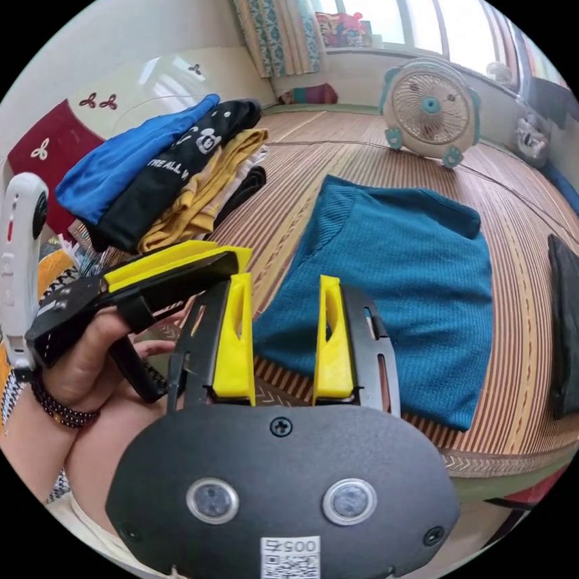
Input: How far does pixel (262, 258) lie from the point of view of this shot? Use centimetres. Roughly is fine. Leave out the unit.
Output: 30
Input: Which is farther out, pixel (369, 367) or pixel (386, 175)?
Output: pixel (386, 175)
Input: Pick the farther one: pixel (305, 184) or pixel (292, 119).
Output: pixel (292, 119)
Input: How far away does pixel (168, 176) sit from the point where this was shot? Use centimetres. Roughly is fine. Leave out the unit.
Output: 19
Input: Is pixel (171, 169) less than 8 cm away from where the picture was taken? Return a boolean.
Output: false
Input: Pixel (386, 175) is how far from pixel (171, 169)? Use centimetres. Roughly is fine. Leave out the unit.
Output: 43
